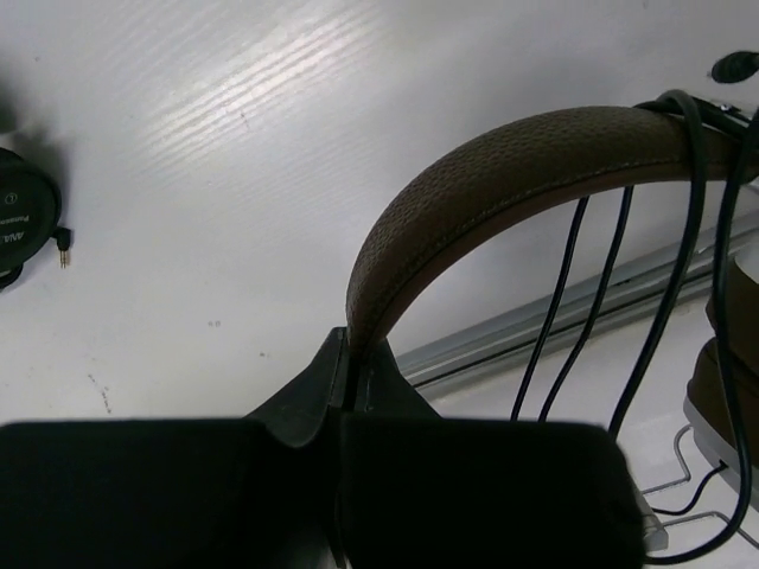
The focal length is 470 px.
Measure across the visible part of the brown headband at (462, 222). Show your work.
Actual size ≈ 8.0 cm
Endpoints: (349, 285), (661, 115)
Size in the image = √((661 - 349)² + (285 - 115)²) = 355 px
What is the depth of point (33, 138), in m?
0.264
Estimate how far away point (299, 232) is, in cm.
28.8
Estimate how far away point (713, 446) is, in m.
0.165
